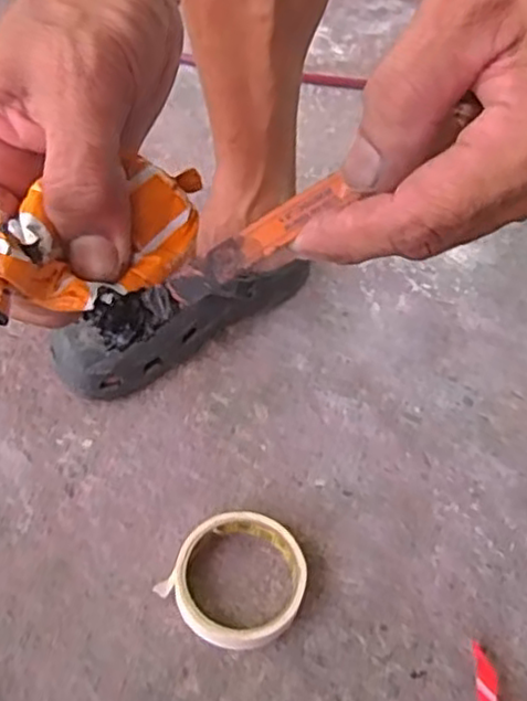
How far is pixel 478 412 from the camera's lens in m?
0.650

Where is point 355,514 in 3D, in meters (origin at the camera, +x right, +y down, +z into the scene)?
(0.071, 0.127, 0.580)

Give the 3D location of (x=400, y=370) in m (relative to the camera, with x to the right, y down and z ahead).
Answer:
(0.125, 0.018, 0.677)

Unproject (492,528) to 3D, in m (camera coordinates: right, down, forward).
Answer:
(0.176, 0.136, 0.579)

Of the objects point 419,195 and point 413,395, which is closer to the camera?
point 419,195

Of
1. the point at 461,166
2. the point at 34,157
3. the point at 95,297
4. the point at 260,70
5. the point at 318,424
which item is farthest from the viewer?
the point at 318,424

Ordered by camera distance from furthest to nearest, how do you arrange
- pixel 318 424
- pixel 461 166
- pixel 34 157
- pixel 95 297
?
pixel 318 424 → pixel 34 157 → pixel 95 297 → pixel 461 166

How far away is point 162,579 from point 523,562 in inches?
10.51

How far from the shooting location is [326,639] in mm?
515

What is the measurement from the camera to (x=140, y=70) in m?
0.237

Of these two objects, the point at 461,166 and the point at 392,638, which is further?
the point at 392,638

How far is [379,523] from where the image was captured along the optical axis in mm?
577

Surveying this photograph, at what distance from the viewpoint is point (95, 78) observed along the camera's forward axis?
0.221 m

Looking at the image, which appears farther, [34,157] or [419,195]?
[34,157]

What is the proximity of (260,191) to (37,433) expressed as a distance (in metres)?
0.267

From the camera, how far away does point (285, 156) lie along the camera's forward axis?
1.993ft

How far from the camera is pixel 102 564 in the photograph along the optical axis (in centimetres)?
53.7

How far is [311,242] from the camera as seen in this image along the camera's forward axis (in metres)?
0.231

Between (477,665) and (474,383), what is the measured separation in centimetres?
25.2

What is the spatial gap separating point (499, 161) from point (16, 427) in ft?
1.634

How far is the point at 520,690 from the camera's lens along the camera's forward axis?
1.664 ft

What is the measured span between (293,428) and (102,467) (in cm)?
15.9

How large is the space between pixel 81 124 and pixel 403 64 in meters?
0.097
